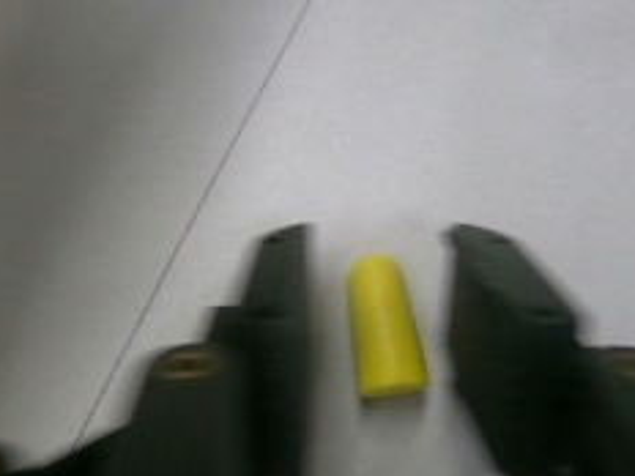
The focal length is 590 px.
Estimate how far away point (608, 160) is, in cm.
11.8
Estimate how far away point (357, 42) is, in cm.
12.3
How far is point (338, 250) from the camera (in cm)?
11.1
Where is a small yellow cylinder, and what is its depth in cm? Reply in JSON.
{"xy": [384, 329], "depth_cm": 9.7}
